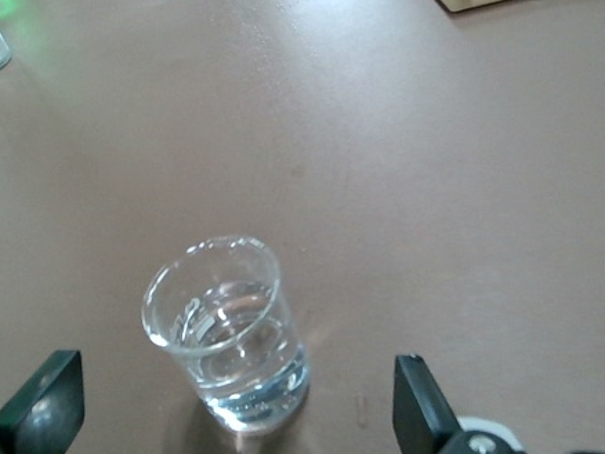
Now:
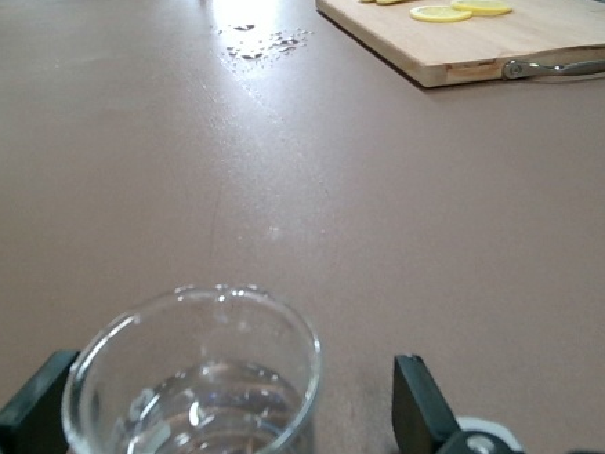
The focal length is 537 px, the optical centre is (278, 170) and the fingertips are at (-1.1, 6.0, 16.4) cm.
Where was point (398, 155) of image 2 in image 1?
[414, 90]
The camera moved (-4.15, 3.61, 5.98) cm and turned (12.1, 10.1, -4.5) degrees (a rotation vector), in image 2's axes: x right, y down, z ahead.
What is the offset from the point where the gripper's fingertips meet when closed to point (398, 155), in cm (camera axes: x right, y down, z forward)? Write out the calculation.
In image 1: (414, 90)
Lens distortion: small
Without the rotation = (414, 90) rotated by (-12.1, -10.1, 4.5) degrees = (317, 212)
Disparity in x = 317 - 398 = -81 px
Pixels from centre = 317 - 278 = 39 px
Depth = (focal length * move right - pixels from centre * move ahead) / disparity = (537 * (-4.15) - 39 * 5.98) / (-81) = (-2228.55 - 233.22) / (-81) = -2461.77 / (-81) = 30.4 cm
Right of the camera = (x - centre x) * depth / focal length = (398 - 278) * 30.4 / 537 = 6.8 cm
Down from the camera = (y - centre y) * depth / focal length = (155 - 170) * 30.4 / 537 = -0.8 cm
Offset = (right, down, depth) - fingertips = (6.8, -0.8, 30.4) - (-1.1, 6.0, 16.4) = (7.9, -6.8, 14.0) cm
Between the fingers? no
